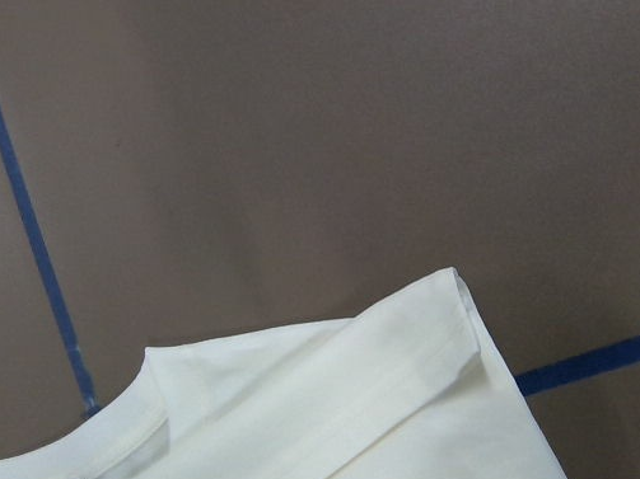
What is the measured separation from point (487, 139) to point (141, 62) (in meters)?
0.190

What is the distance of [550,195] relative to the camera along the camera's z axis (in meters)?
0.245

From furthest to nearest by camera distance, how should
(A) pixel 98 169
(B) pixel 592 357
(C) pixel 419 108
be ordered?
1. (A) pixel 98 169
2. (C) pixel 419 108
3. (B) pixel 592 357

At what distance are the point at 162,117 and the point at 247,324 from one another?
12.0 centimetres

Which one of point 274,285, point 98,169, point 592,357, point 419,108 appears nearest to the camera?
point 592,357

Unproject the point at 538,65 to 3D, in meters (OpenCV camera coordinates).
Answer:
(0.093, -0.074, 0.246)

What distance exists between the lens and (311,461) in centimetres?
28.3

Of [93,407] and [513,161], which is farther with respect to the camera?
[93,407]

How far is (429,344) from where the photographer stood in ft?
0.843

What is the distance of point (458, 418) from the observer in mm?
254

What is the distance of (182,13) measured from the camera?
0.312 m

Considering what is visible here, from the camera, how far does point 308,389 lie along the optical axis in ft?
0.935

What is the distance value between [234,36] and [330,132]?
0.074m

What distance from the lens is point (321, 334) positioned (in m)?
0.283

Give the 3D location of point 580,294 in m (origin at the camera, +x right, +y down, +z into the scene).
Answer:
(0.109, 0.023, 0.241)

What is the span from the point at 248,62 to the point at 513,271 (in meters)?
0.165

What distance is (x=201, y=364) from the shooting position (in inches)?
12.00

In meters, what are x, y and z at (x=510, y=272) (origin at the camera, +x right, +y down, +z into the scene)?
(0.083, 0.014, 0.252)

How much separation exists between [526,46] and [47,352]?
0.304 m

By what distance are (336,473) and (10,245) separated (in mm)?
233

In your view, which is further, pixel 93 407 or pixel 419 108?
pixel 93 407

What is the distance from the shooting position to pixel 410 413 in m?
0.262

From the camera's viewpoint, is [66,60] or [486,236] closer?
[486,236]
